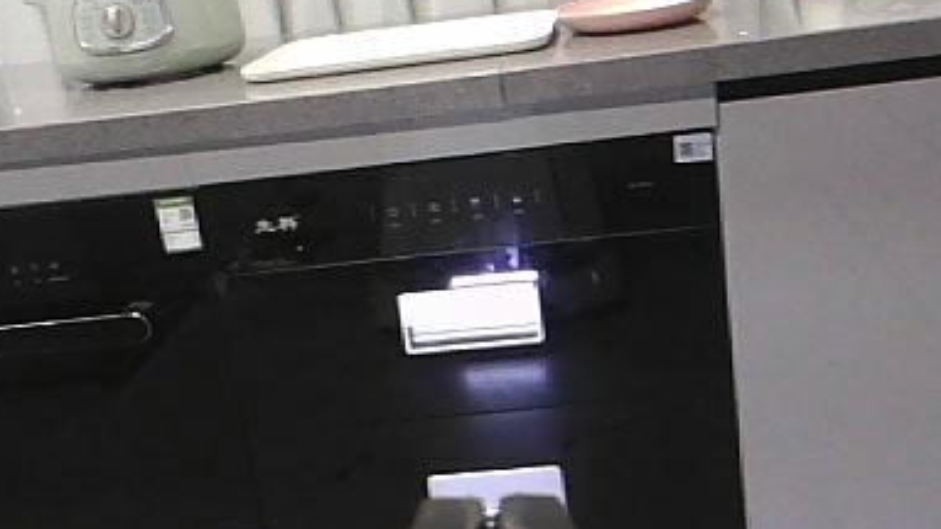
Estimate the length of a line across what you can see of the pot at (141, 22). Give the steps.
Actual size ≈ 23.6 cm
Endpoints: (49, 38), (236, 7)
Size in the image = sqrt((236 - 49)^2 + (38 - 7)^2) = 190 px
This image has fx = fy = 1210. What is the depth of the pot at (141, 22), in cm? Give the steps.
Distance from the camera = focal length * actual size / size in the image = 1210 * 23.6 / 190 = 150.3 cm
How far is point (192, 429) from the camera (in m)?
1.489
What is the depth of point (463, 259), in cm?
139.0
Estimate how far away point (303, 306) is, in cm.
142.5
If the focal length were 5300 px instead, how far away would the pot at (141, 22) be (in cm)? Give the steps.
Distance from the camera = focal length * actual size / size in the image = 5300 * 23.6 / 190 = 658.3 cm
